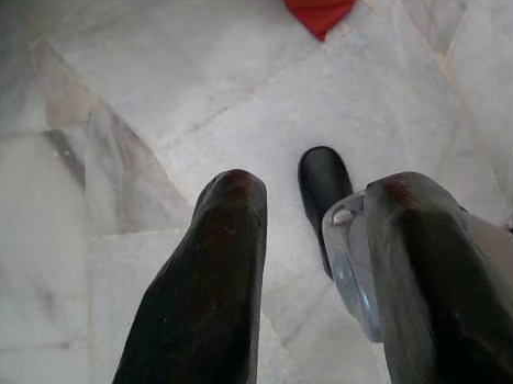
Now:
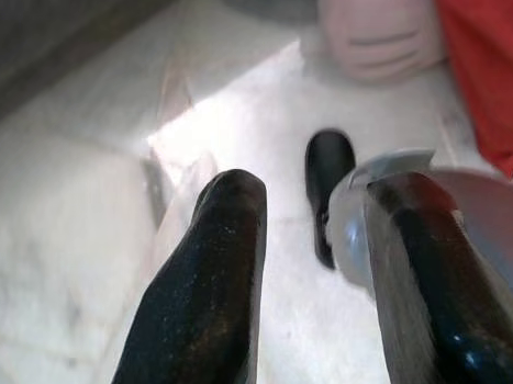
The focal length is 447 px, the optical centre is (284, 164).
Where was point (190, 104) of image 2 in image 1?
[62, 62]
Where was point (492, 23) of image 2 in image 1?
out of view
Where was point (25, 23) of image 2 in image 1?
out of view
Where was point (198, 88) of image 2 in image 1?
[62, 44]
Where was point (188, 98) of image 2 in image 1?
[58, 57]
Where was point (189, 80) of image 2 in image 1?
[52, 41]
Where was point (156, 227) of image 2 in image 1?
[82, 186]
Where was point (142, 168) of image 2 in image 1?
[46, 140]
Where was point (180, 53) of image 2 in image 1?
[33, 21]
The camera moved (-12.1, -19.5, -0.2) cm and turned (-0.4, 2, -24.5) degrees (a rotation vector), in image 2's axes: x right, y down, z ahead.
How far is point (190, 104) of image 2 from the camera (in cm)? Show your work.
Same point in image 1: (62, 62)
Lens distortion: small
Without the rotation = (62, 62) rotated by (0.4, -2, 24.5) degrees = (107, -31)
Disparity in y = -31 - 104 = -135 px
Pixels from centre = -31 - 164 = -195 px
Depth = (focal length * move down - pixels from centre * move ahead) / disparity = (447 * (-19.5) - (-195) * (-0.2)) / (-135) = (-8716.5 - 39) / (-135) = -8755.5 / (-135) = 64.9 cm
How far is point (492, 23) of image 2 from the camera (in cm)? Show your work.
Same point in image 1: out of view, so can't triangulate
Depth by eye ≈ 34.9 cm
